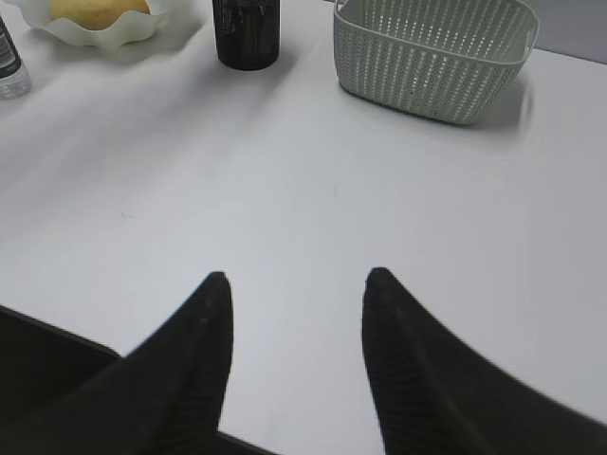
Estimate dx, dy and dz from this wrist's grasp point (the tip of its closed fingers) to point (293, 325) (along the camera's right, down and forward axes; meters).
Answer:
(-0.008, 0.061, 0.227)

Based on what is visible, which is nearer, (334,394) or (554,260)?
(334,394)

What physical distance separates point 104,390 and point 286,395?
0.876ft

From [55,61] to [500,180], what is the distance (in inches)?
19.57

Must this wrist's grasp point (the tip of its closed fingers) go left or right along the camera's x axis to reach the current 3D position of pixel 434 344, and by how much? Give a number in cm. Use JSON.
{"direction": "right", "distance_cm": 2.4}

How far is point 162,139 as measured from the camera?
0.463m

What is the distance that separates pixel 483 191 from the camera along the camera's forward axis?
443mm

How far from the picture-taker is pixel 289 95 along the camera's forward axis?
517mm

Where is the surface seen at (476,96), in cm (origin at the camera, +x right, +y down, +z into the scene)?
(16.9, -11.3, 46.1)

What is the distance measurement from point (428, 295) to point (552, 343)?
0.095 meters

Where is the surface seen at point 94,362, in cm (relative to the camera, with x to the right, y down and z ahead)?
(-14.5, 10.5, 32.4)

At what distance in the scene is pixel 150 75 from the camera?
0.524 meters

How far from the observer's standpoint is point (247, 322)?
34.8 cm

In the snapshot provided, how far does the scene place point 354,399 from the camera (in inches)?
12.51

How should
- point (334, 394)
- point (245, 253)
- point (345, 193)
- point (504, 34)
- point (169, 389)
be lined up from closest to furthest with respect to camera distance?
1. point (169, 389)
2. point (334, 394)
3. point (245, 253)
4. point (345, 193)
5. point (504, 34)

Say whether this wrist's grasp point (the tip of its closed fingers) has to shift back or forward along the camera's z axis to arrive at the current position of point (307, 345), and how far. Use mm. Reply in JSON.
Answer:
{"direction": "forward", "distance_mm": 219}

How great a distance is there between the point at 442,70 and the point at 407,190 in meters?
0.121

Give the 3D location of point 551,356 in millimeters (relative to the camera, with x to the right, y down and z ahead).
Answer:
(180, 107, 344)

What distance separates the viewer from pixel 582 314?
367 millimetres

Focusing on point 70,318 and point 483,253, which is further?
point 483,253

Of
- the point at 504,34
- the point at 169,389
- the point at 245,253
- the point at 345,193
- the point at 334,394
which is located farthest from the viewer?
the point at 504,34

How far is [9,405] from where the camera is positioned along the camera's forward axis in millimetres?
303

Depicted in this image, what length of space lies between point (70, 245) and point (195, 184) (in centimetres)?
11.5

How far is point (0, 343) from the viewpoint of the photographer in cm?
32.9

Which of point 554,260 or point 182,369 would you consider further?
point 554,260

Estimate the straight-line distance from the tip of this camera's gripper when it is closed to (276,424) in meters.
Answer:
0.218

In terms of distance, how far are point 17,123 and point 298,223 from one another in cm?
30.1
